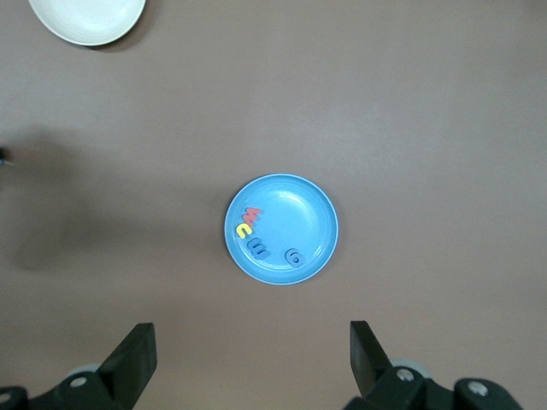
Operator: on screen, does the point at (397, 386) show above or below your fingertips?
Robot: below
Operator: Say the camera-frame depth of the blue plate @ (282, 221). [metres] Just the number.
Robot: 0.592
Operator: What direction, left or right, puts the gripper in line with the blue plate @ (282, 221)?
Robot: right
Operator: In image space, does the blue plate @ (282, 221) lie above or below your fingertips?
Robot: above
